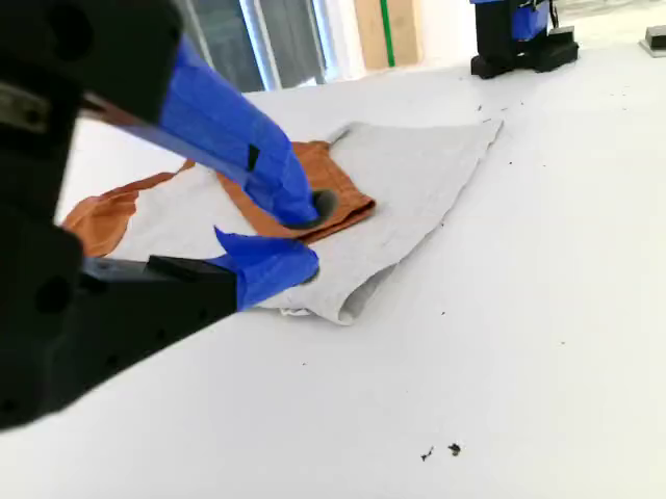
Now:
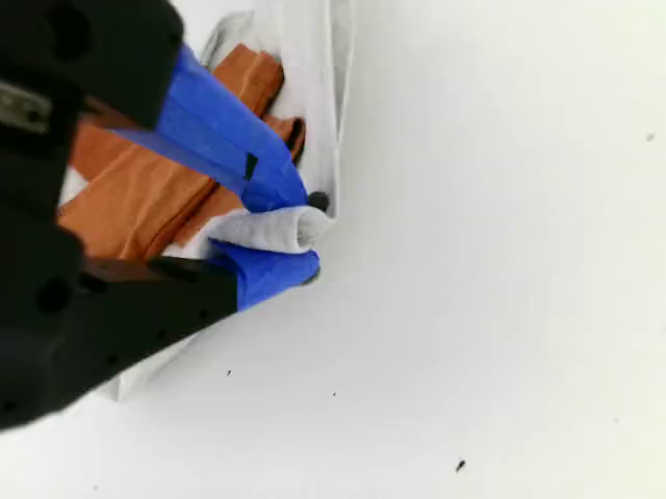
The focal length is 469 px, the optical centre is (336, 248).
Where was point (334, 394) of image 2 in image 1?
hidden
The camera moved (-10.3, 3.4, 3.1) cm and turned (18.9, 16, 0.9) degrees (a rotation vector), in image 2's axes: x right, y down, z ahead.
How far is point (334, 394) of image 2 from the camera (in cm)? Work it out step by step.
Same point in image 1: hidden, so can't triangulate
Depth by eye ≈ 20.3 cm
